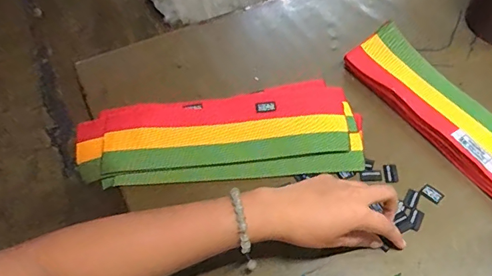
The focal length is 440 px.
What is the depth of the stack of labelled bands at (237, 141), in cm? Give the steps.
Edges: (75, 145), (360, 123)
Real size ≈ 34.2 cm
Apparent size = sqrt((360 - 75)^2 + (145 - 123)^2) = 286 px
Depth = focal length * real size / apparent size = 440 * 34.2 / 286 = 52.6 cm
